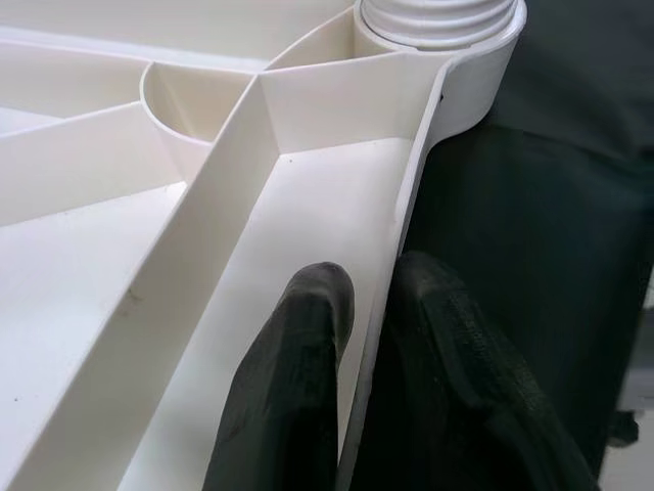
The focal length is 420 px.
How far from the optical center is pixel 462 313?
0.226 feet

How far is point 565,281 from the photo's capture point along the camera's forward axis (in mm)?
126

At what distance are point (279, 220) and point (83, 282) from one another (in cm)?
7.9

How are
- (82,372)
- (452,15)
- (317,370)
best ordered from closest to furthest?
1. (317,370)
2. (82,372)
3. (452,15)

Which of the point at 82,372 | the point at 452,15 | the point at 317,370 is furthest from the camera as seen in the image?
the point at 452,15

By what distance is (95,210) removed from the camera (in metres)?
0.179

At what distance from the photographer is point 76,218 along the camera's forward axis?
0.584 feet

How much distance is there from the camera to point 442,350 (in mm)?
64

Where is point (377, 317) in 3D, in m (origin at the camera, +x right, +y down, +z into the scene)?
(0.010, 0.015, 0.087)

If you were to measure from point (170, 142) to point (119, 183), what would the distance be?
0.035 m

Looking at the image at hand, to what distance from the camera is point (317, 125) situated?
0.559 ft

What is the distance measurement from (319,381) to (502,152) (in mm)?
135

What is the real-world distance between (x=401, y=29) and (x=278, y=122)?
0.194 ft

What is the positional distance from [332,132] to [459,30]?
61 millimetres

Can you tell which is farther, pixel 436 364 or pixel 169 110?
pixel 169 110

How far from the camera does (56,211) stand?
0.180m

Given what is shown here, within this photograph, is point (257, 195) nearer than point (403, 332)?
No

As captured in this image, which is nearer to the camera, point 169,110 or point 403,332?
point 403,332

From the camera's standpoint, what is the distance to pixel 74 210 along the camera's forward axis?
180mm

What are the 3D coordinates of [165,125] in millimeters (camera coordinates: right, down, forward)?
(-62, -45, 156)

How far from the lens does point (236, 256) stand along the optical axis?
152 millimetres

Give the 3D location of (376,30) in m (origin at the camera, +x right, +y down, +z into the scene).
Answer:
(0.017, -0.078, 0.149)
